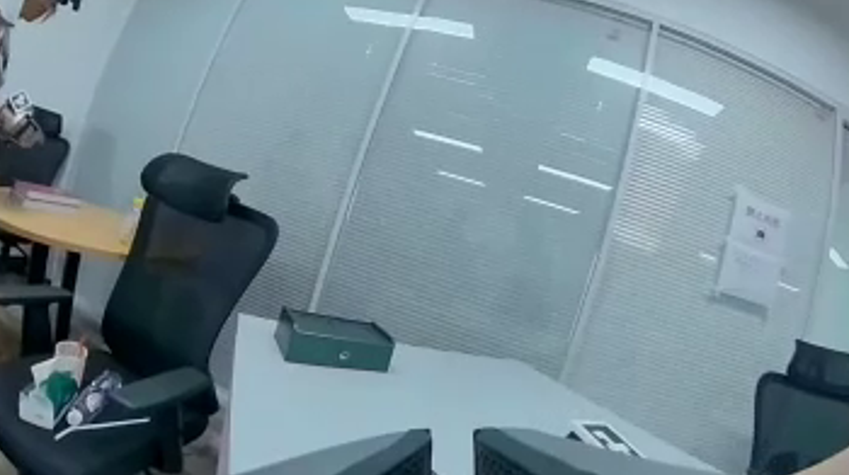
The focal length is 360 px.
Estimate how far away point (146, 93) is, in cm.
165.5
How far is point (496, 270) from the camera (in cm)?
140.3
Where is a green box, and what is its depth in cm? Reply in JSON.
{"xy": [306, 335], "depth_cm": 68.1}
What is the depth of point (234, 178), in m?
0.836
